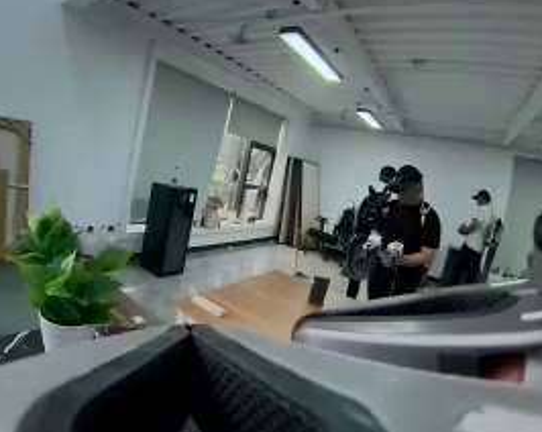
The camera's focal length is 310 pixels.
Query: Between the plant at (x=72, y=270) and point (x=280, y=94), which is further from where the shot was taken?
Result: Point (x=280, y=94).
Query: So how far away from us is point (x=204, y=251) in this picture?
Result: Roughly 460 centimetres.
Query: how about point (x=245, y=157), is it farther than 700 centimetres from the camera
Result: No.
Query: How far from the camera would you say point (x=263, y=3) is?
Result: Roughly 238 centimetres.
Query: What's the range from the camera to point (x=233, y=190)?
Result: Roughly 524 centimetres.
Query: Can you tell how far point (x=377, y=94) is from the camera?
Result: Roughly 391 centimetres.
Query: Give me the range from the camera to point (x=406, y=111).
Result: Roughly 499 centimetres.
Query: Please estimate how far the plant at (x=72, y=270) lies from point (x=263, y=3).
Result: Roughly 279 centimetres.
